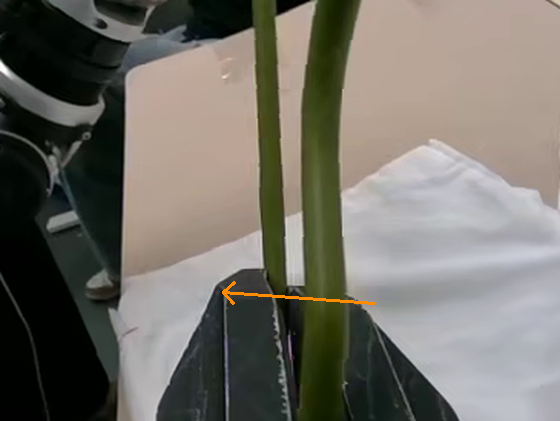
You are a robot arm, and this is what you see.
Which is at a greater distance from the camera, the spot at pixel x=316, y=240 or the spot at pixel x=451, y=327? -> the spot at pixel x=451, y=327
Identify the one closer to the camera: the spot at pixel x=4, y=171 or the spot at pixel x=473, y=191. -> the spot at pixel x=4, y=171
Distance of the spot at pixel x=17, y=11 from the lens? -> 28.7 cm
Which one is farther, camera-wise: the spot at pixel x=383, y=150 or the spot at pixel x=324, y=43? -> the spot at pixel x=383, y=150
